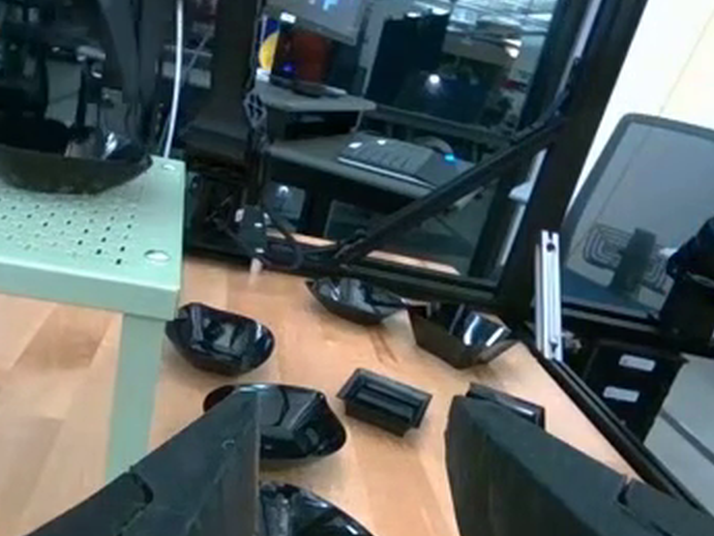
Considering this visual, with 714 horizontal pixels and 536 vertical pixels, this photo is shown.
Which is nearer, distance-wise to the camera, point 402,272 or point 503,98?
point 402,272

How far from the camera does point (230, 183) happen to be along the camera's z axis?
2.330 feet

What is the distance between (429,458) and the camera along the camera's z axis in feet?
1.508

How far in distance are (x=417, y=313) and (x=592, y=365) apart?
0.282m

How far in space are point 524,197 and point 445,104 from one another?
154.9 cm

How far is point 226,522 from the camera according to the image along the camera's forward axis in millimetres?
77

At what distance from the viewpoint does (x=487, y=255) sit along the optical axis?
863mm

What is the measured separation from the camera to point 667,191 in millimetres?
1206

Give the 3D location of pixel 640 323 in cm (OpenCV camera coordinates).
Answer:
(33.8, 6.9, 84.8)

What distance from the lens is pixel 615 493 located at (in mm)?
72

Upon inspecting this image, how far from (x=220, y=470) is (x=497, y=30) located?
2.338 m

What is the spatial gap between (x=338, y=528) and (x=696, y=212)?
111.4cm

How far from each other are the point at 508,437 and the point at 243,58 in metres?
0.612

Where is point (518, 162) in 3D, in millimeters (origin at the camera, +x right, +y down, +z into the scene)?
(166, -110, 736)

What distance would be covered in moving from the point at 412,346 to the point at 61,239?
46.0 cm

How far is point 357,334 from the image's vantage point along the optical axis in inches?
25.79

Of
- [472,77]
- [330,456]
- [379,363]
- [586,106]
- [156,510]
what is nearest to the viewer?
[156,510]

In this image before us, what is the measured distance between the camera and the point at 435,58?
2217 mm

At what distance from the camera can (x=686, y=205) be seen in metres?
1.212

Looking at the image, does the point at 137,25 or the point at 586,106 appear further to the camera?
the point at 586,106

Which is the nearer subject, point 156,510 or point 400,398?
point 156,510

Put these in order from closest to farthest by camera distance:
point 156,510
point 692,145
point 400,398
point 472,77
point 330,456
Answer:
1. point 156,510
2. point 330,456
3. point 400,398
4. point 692,145
5. point 472,77

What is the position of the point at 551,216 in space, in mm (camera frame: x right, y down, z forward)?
(204, -54, 747)
